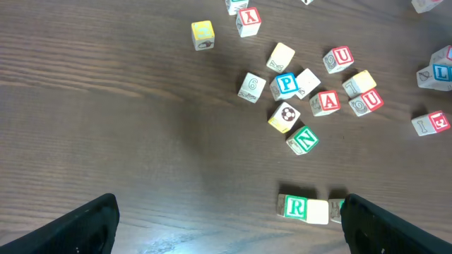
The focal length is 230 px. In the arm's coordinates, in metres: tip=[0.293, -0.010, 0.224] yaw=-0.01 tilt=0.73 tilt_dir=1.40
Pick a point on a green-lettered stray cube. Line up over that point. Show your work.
Green-lettered stray cube: at (301, 141)
Spot straight below the gripper: (203, 194)
Offset right in the picture ≈ 0.133 m
Offset up in the picture ≈ 0.073 m
Picture right, in the arm's axes = (cos(yaw), sin(yaw)) = (cos(-0.01), sin(-0.01)) = (1.000, -0.010)
Picture up, in the arm's axes = (-sin(yaw), cos(yaw)) = (0.010, 1.000)
Move = offset right * picture right + offset up * picture up = 0.133 * (1.000, -0.010) + 0.073 * (0.010, 1.000) = (0.134, 0.072) m
New position = tip + move = (0.293, -0.010) + (0.134, 0.072) = (0.427, 0.062) m
Distance to move = sqrt(0.134^2 + 0.072^2) = 0.152 m
Lined up before the move (within 0.02 m)? 0.152 >= 0.02, so no
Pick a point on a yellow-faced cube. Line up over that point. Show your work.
Yellow-faced cube: at (203, 34)
Spot straight below the gripper: (203, 194)
Offset right in the picture ≈ -0.010 m
Offset up in the picture ≈ 0.229 m
Picture right, in the arm's axes = (cos(yaw), sin(yaw)) = (cos(-0.01), sin(-0.01)) = (1.000, -0.010)
Picture up, in the arm's axes = (-sin(yaw), cos(yaw)) = (0.010, 1.000)
Move = offset right * picture right + offset up * picture up = -0.010 * (1.000, -0.010) + 0.229 * (0.010, 1.000) = (-0.008, 0.229) m
New position = tip + move = (0.293, -0.010) + (-0.008, 0.229) = (0.285, 0.219) m
Distance to move = sqrt((-0.008)^2 + 0.229^2) = 0.229 m
Lined up before the move (within 0.02 m)? 0.229 >= 0.02, so no
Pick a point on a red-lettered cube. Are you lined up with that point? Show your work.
Red-lettered cube: at (325, 104)
Spot straight below the gripper: (203, 194)
Offset right in the picture ≈ 0.174 m
Offset up in the picture ≈ 0.129 m
Picture right, in the arm's axes = (cos(yaw), sin(yaw)) = (cos(-0.01), sin(-0.01)) = (1.000, -0.010)
Picture up, in the arm's axes = (-sin(yaw), cos(yaw)) = (0.010, 1.000)
Move = offset right * picture right + offset up * picture up = 0.174 * (1.000, -0.010) + 0.129 * (0.010, 1.000) = (0.175, 0.127) m
New position = tip + move = (0.293, -0.010) + (0.175, 0.127) = (0.468, 0.117) m
Distance to move = sqrt(0.175^2 + 0.127^2) = 0.216 m
Lined up (within 0.02 m)? 0.216 >= 0.02, so no
